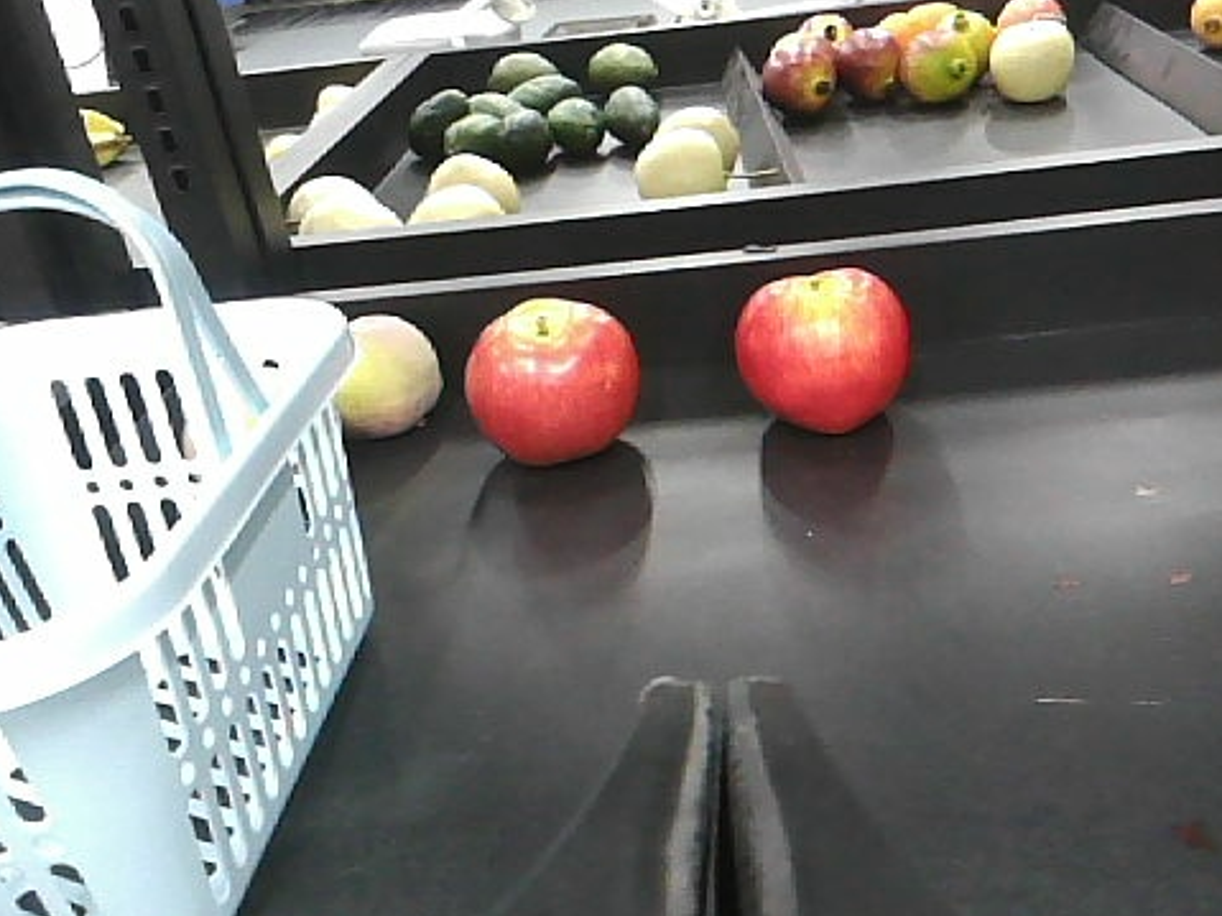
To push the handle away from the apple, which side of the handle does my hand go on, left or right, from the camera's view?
right
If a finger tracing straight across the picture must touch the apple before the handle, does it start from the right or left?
right
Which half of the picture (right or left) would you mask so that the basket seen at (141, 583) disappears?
left
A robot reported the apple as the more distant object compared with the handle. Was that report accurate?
yes
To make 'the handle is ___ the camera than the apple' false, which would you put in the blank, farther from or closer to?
farther from
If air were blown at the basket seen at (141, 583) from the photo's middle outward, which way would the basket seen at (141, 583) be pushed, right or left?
left
